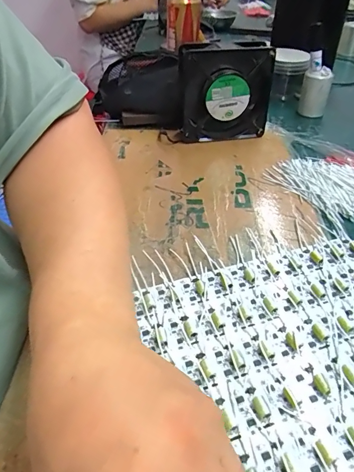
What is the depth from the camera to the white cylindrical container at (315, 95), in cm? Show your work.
Edges: (322, 66), (310, 118)
Real span across the view ~ 8.6 cm
Span in the image = sqrt((322 - 310)**2 + (118 - 66)**2) = 53 px
Focal length ~ 360 px
Depth = focal length * real span / span in the image = 360 * 8.6 / 53 = 58.4 cm
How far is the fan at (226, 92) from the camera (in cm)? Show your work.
Edges: (216, 43), (216, 141)
Real span across the view ~ 13.4 cm
Span in the image = 141 - 43 = 98 px
Depth = focal length * real span / span in the image = 360 * 13.4 / 98 = 49.2 cm
